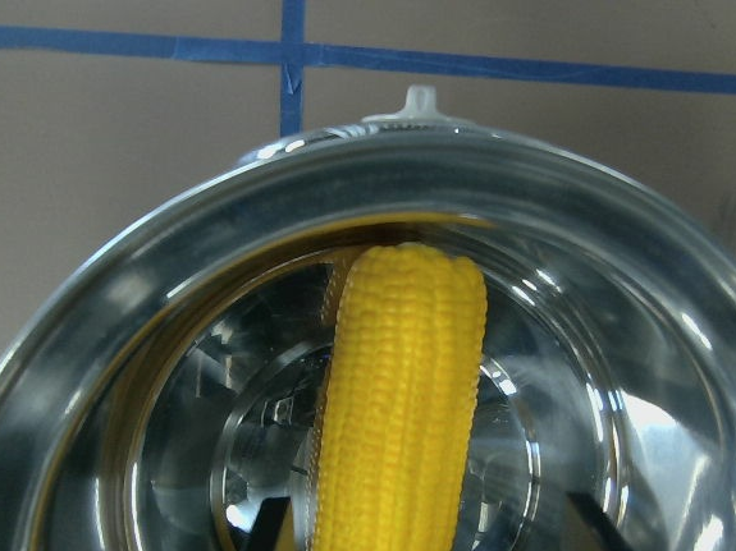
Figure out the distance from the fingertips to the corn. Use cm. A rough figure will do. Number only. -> 4
